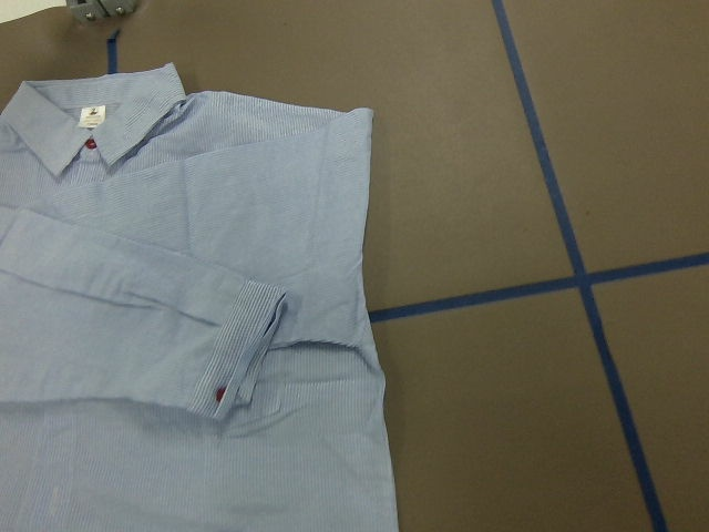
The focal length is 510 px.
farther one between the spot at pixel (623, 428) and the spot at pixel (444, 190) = The spot at pixel (444, 190).
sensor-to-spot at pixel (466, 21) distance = 505 mm.
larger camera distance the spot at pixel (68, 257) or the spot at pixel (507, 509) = The spot at pixel (68, 257).
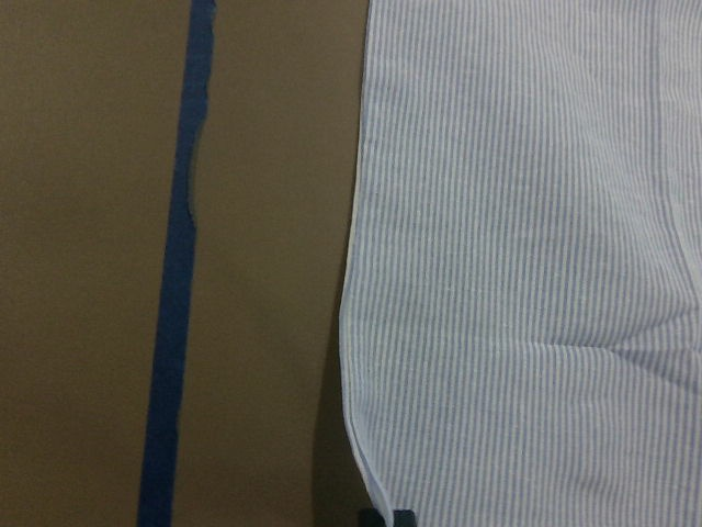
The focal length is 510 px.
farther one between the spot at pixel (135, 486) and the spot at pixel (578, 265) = The spot at pixel (578, 265).
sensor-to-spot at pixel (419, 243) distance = 187 mm.
